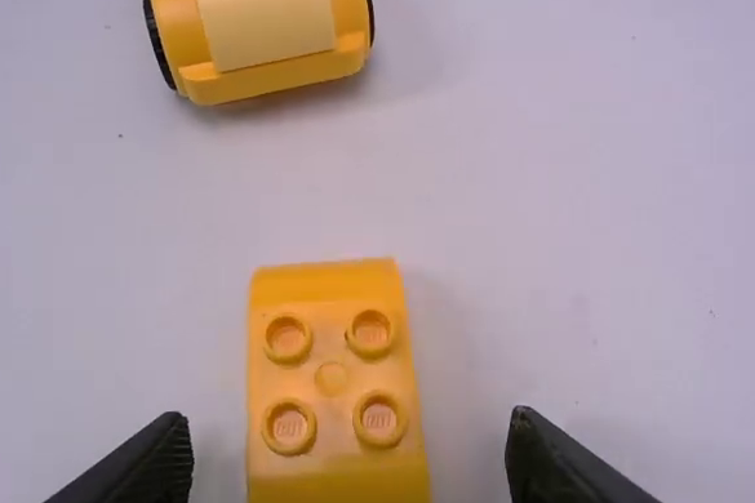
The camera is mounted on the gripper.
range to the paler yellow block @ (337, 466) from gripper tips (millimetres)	11
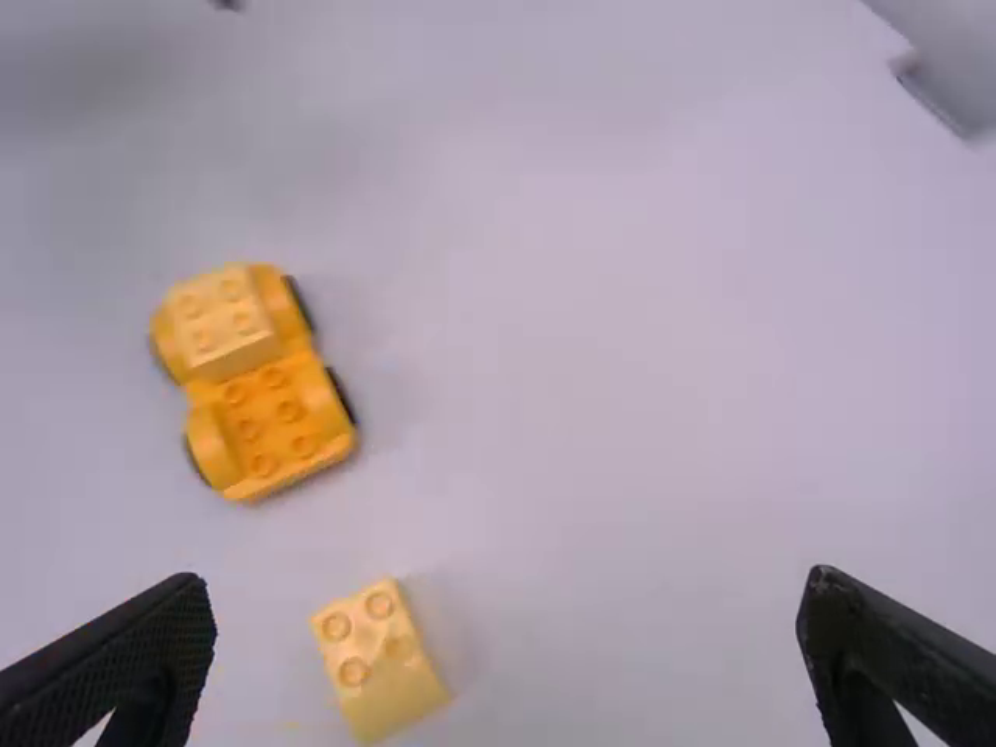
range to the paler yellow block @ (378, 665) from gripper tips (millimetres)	132
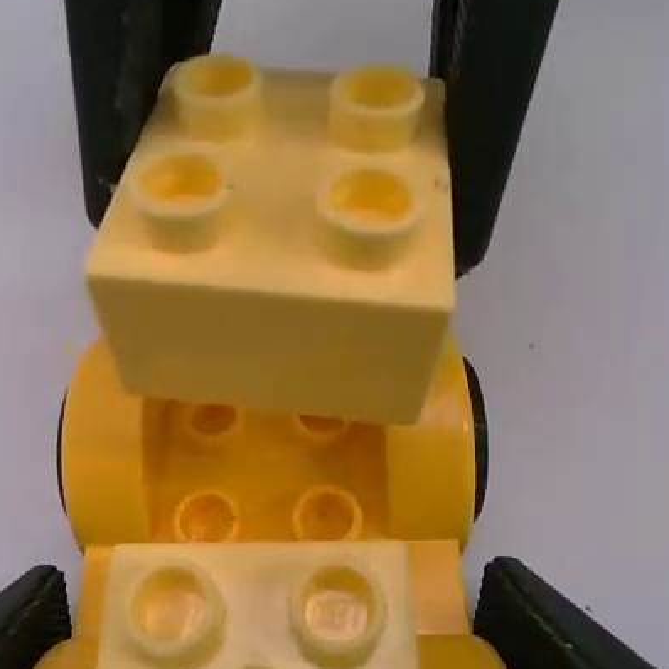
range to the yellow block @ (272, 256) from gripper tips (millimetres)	57
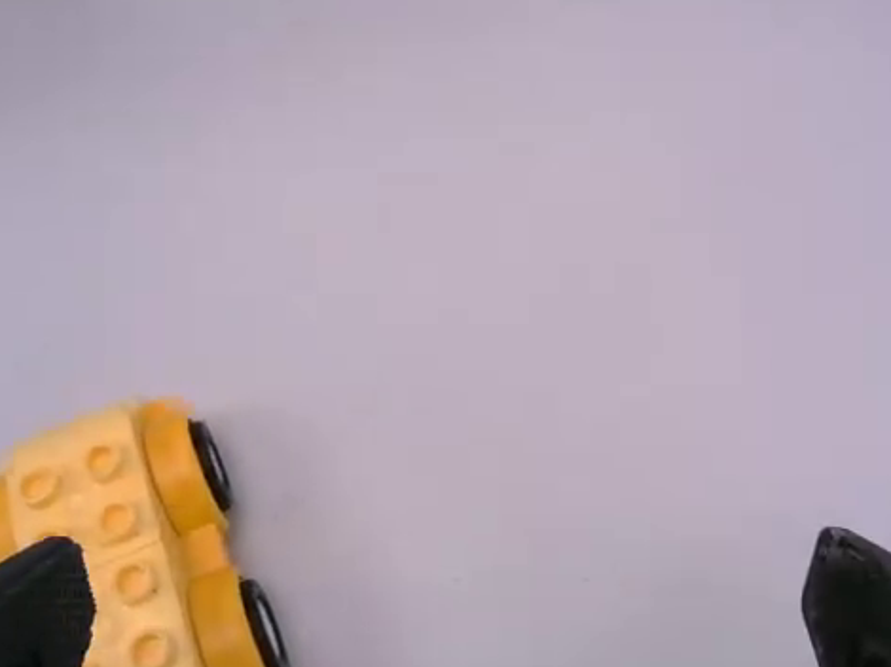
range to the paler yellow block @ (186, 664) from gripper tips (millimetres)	95
